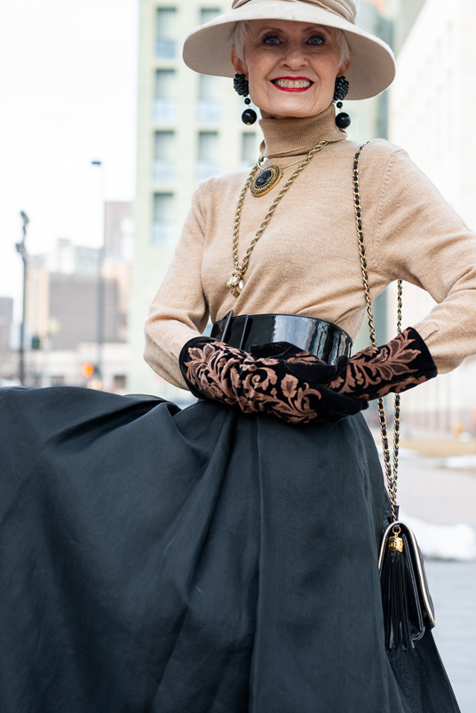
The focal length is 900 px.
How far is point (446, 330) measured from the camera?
5.50 feet

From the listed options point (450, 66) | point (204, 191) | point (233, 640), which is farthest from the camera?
point (450, 66)

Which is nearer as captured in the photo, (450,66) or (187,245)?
(187,245)

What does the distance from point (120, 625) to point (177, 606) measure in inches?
4.4

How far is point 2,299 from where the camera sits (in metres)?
71.5

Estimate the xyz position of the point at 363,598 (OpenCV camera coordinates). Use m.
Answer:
(0.23, 0.45, 1.67)

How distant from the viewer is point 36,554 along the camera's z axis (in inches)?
67.1

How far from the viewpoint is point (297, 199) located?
2012mm

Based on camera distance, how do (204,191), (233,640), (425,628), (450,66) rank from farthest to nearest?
(450,66), (204,191), (425,628), (233,640)

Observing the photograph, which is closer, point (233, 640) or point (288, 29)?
point (233, 640)

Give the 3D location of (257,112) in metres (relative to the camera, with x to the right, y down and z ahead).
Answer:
(0.05, -0.62, 2.28)

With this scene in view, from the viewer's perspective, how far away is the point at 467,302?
5.50 ft

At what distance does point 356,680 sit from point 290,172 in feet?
3.64

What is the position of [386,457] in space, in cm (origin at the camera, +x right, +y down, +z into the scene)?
(33, 23, 201)

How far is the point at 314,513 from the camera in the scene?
5.65 feet

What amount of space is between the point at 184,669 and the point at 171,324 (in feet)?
2.50

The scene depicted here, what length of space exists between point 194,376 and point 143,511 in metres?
0.30

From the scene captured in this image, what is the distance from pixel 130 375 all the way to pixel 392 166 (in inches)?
1382

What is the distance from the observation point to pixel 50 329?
140 ft

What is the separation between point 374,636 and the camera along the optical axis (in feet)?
5.39

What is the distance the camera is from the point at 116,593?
162 cm

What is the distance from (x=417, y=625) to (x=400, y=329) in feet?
2.00

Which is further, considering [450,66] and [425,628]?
[450,66]
